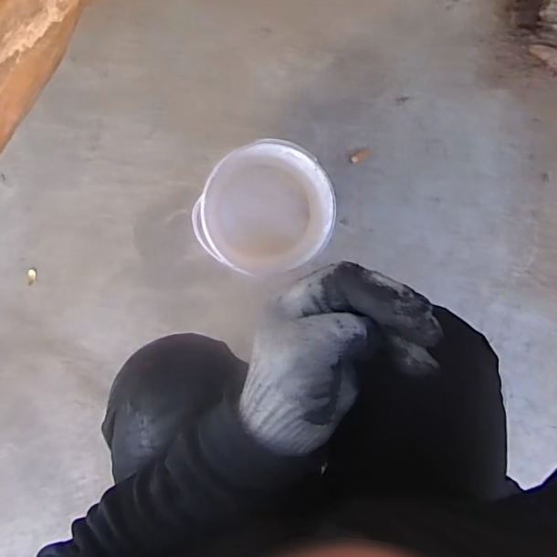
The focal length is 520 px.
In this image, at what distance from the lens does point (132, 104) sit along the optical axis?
74.0 cm

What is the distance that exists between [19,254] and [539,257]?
0.79m

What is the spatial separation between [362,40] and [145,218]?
0.41 m

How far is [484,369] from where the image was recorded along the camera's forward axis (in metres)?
0.48

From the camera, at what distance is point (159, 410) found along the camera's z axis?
414 mm

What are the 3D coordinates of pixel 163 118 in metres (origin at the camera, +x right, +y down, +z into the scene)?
(-0.164, -0.229, 0.745)

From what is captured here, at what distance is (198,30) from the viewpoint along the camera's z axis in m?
0.74

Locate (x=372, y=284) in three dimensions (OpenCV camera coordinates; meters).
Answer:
(0.059, 0.004, 0.326)

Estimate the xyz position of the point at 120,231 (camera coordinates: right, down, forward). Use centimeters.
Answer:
(-22.8, -6.8, 75.5)

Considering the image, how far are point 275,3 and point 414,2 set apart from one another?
0.20 metres

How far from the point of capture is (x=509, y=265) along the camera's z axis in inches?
32.11

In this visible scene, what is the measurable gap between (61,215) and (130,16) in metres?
0.30

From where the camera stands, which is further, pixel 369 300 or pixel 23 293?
pixel 23 293

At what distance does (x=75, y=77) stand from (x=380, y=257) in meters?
0.50

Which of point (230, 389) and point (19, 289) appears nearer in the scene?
point (230, 389)

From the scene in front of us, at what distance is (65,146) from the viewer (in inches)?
29.07

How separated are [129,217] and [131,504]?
0.46 metres

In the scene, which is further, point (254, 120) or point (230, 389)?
point (254, 120)

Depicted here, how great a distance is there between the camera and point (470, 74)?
782mm

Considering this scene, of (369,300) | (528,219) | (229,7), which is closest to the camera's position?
(369,300)

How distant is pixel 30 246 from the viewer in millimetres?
752

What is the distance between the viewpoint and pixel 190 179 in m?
0.76

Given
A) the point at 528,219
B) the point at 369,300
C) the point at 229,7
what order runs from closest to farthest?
the point at 369,300 < the point at 229,7 < the point at 528,219
